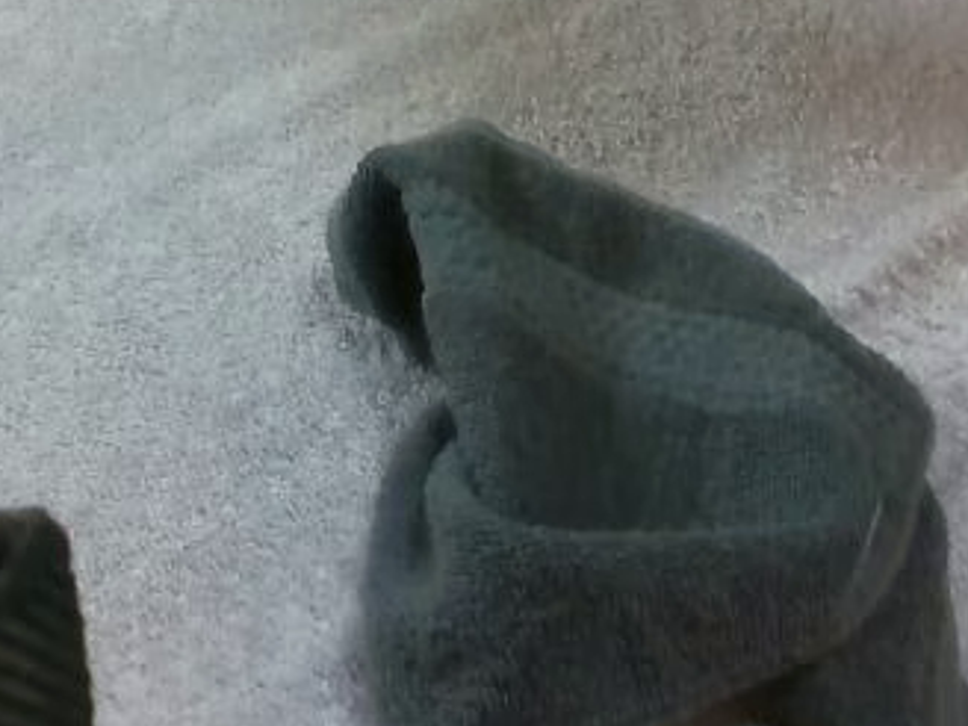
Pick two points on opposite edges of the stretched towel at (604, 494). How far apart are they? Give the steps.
Physical span ≈ 13.3 cm
Edge pixels: (375, 515), (925, 467)
Span in the image = √((925 − 375)² + (515 − 467)²) = 552 px
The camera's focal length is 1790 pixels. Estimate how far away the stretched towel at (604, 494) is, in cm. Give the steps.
Distance = focal length × physical span ÷ span in the image = 1790 × 13.3 ÷ 552 = 43.1 cm
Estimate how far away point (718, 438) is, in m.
0.425
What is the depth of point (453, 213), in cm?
45.2
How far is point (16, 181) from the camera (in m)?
0.532
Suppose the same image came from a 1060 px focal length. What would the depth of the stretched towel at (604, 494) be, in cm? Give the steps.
Distance = focal length × physical span ÷ span in the image = 1060 × 13.3 ÷ 552 = 25.5 cm
